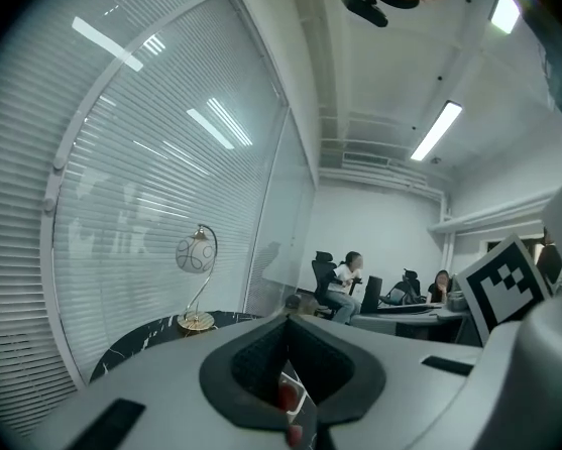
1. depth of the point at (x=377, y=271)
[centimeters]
That's 259.5 cm.
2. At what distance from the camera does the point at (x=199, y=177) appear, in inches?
23.9 in.
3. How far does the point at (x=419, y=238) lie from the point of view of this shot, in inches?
Somewhere near 98.9 in.
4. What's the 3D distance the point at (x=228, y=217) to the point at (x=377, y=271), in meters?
Around 2.986 m.
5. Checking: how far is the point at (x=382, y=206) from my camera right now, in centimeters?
It's 282.8 cm away.
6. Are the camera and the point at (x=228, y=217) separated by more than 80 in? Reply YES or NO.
NO
